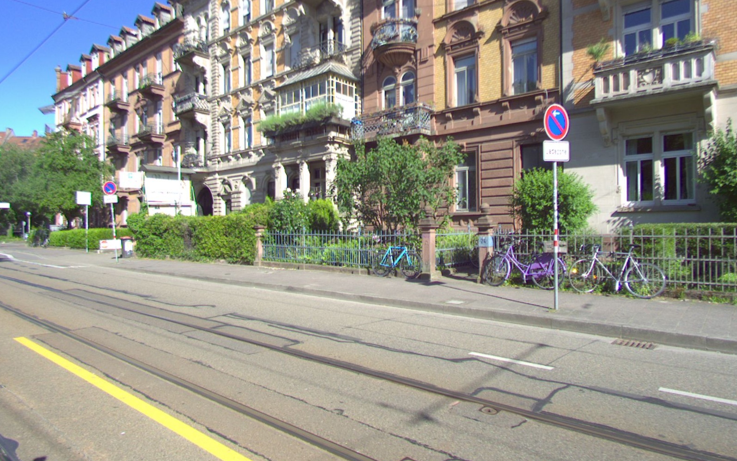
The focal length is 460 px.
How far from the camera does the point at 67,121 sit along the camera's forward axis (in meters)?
48.0

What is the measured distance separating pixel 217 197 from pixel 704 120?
2505cm

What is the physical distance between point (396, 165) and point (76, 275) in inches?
479

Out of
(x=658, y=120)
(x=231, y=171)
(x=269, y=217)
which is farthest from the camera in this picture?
(x=231, y=171)

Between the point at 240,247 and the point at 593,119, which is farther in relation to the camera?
the point at 240,247

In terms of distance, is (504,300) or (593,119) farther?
(593,119)

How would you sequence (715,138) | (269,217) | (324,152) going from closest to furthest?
(715,138) < (269,217) < (324,152)

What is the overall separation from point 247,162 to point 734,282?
2350 centimetres

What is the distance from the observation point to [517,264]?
10.3 meters

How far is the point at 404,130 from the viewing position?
1884 cm

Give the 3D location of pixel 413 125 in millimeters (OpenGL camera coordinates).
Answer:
(1803, 4080, -18395)

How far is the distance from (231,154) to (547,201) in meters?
22.1

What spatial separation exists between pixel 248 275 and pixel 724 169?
44.4 feet

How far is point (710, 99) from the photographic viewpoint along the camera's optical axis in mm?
12385

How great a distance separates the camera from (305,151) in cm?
2108

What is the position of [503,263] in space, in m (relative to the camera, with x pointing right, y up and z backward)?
(3.06, -0.74, -10.60)

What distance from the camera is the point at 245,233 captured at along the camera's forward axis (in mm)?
16978

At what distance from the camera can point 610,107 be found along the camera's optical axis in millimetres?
14576

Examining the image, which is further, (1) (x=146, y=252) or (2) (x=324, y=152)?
(1) (x=146, y=252)

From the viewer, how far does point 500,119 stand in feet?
56.1

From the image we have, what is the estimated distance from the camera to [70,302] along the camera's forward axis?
9769 millimetres

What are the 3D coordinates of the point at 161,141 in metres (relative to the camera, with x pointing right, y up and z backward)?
(-15.59, 6.54, -34.08)

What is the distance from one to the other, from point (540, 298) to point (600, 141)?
818 cm
